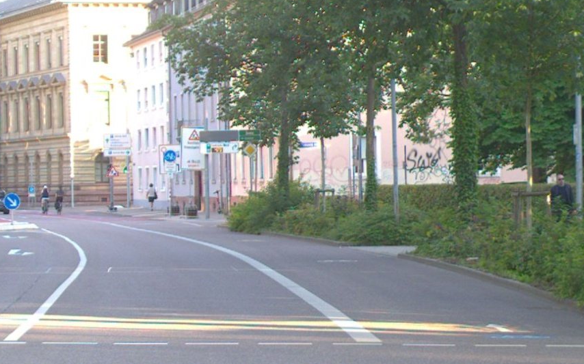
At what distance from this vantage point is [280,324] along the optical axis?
2540cm

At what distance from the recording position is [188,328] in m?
24.6

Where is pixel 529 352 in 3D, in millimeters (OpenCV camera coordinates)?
(2182, 1555, 21534)

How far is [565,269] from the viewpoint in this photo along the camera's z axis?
33.7 m

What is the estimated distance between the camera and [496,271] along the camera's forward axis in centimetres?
3833

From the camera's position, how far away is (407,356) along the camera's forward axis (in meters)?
20.8

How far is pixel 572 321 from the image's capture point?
26.8m

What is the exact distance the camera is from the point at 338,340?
75.0 ft

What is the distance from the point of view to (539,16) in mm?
38655

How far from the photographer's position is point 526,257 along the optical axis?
36687 mm

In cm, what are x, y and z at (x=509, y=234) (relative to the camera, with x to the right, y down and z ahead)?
(376, 91, 4049)
